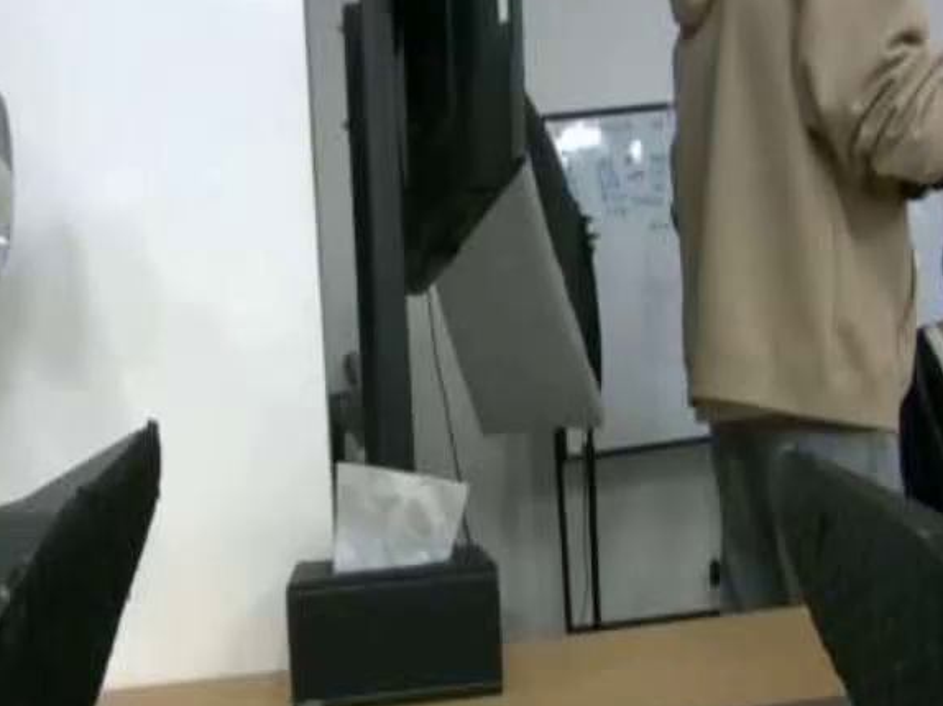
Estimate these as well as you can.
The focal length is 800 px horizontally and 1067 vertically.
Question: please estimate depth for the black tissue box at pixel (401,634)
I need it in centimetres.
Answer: roughly 73.7 cm

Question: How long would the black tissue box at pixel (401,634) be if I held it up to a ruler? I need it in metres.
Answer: roughly 0.195 m

